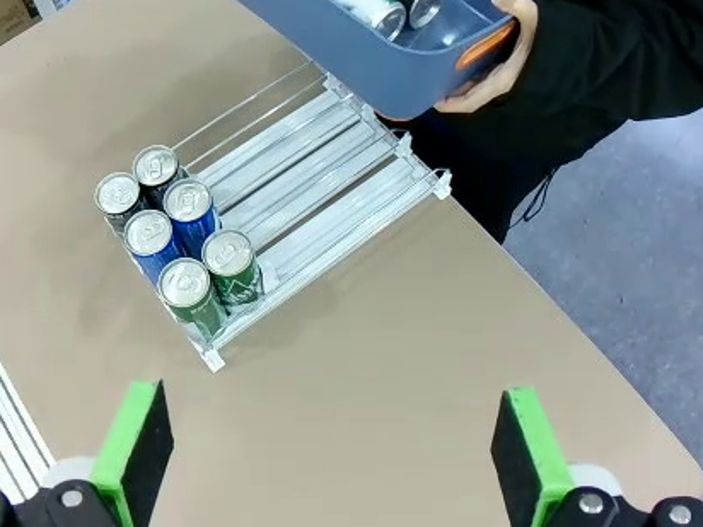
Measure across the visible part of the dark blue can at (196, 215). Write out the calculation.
Real span ≈ 4.7 cm
Opposite edges: (173, 226), (214, 208)
Span in the image = √((214 - 173)² + (226 - 208)²) = 45 px
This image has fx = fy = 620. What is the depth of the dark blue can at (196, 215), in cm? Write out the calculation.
Distance = focal length · real span / span in the image = 620 · 4.7 / 45 = 64.8 cm
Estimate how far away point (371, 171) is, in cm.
80.9
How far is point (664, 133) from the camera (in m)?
1.93
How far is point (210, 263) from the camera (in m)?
0.60
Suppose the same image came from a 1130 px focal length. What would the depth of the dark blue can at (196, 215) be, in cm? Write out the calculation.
Distance = focal length · real span / span in the image = 1130 · 4.7 / 45 = 118.0 cm
